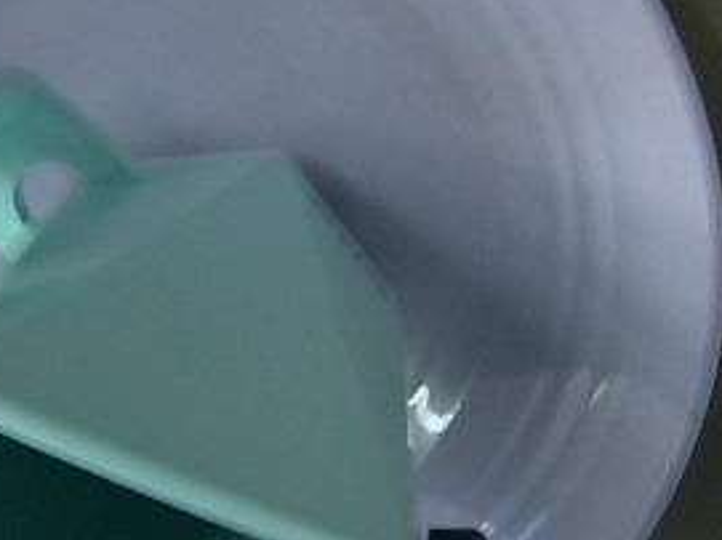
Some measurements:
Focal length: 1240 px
(1) what depth is the point at <400, 259> at
Round it.
Solution: 22 cm.
(2) Measure the straight-line distance from the point at <209, 371> to the point at <400, 259>. Round it.
Solution: 9 cm.
(3) How far back from the lens is the point at <209, 371>? Round it.
Solution: 13 cm.
(4) The point at <446, 445> — depth? Round it.
Solution: 23 cm.
(5) Could you check if the point at <491, 331> is closer to the camera than 10 cm? Yes or no?
Solution: No.
(6) If you stretched a string from the point at <209, 155> straight to the point at <491, 331>, how long would it be? Round it.
Solution: 6 cm.
